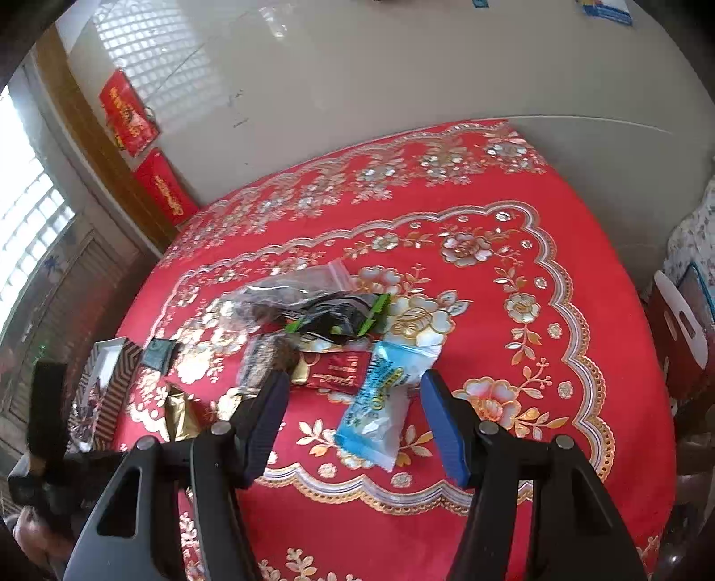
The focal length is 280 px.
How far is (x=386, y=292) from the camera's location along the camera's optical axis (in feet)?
0.782

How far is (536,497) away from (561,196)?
0.981 feet

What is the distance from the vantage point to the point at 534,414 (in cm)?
13.3

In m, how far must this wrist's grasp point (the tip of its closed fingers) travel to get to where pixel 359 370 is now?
0.069

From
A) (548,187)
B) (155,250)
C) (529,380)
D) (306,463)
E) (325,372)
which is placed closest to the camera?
(529,380)

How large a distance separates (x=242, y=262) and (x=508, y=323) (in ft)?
1.123

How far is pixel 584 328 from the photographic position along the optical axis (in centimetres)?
14.5

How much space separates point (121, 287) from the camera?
0.628 meters

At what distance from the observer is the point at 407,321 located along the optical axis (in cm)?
21.2

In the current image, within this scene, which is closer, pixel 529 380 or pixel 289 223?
pixel 529 380

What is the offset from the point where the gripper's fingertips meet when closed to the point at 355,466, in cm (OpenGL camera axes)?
(-0.1, -7.1, -2.9)

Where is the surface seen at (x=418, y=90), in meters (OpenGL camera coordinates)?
(0.120, 0.400, -0.399)

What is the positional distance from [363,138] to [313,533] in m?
0.619

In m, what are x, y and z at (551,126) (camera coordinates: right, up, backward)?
(0.397, 0.354, -0.362)

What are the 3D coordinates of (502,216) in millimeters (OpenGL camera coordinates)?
(148, 85, -238)

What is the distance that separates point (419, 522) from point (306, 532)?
7.7 centimetres

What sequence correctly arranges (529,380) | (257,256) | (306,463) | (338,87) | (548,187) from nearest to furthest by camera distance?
(529,380) < (306,463) < (548,187) < (257,256) < (338,87)

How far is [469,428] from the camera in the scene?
75mm

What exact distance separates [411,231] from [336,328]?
0.136 metres

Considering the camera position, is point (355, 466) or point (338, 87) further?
point (338, 87)

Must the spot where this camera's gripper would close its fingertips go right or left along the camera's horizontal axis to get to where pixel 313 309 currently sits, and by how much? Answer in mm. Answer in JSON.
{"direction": "left", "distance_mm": 34}

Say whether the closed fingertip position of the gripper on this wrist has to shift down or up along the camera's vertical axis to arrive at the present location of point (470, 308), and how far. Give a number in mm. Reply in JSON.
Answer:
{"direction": "up", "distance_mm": 32}

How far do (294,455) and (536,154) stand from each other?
451mm

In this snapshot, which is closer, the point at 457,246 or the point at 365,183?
the point at 457,246

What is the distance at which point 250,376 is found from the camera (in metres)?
0.206

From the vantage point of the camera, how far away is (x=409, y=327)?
208mm

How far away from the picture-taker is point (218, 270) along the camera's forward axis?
1.280ft
